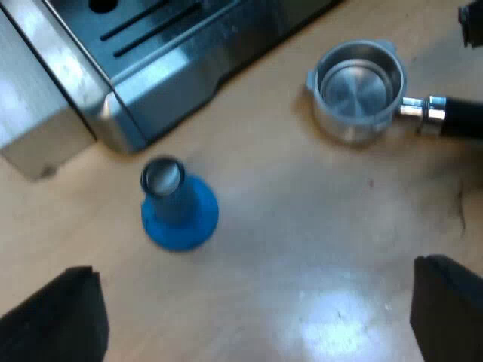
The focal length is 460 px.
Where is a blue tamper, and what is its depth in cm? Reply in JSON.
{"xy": [179, 205], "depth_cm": 26.0}
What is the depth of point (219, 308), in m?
0.292
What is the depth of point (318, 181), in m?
0.319
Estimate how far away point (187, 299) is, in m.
0.294
